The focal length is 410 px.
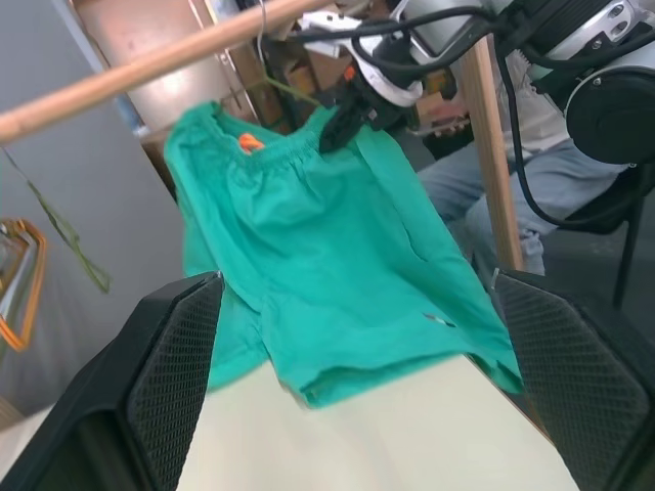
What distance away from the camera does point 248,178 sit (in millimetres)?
457

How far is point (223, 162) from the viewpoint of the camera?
0.450 meters

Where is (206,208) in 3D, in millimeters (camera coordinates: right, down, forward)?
(-132, -40, 439)

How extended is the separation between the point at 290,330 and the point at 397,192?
0.601 feet

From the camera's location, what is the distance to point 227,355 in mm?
442

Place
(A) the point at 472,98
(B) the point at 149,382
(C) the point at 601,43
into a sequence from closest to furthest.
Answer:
(B) the point at 149,382
(C) the point at 601,43
(A) the point at 472,98

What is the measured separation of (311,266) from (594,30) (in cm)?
34.1

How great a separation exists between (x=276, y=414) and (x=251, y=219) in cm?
21.1

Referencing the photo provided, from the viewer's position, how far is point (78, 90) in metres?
0.361

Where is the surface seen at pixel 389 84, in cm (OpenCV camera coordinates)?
(5.3, -13.9, 34.8)

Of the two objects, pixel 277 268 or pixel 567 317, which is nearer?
pixel 567 317

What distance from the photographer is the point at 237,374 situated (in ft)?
1.405

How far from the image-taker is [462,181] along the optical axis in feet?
3.201

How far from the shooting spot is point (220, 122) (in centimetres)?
45.1

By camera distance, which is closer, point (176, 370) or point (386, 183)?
point (176, 370)

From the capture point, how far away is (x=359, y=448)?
312 millimetres

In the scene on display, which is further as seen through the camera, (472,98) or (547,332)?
(472,98)

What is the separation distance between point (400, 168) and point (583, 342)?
1.199 ft

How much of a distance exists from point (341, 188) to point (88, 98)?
0.849ft

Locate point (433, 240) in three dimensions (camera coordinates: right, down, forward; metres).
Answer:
(0.111, -0.005, 0.428)

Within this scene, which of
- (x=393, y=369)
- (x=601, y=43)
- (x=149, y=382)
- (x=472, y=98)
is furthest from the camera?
(x=472, y=98)

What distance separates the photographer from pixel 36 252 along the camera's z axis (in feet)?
1.797

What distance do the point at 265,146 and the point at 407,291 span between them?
0.220 metres
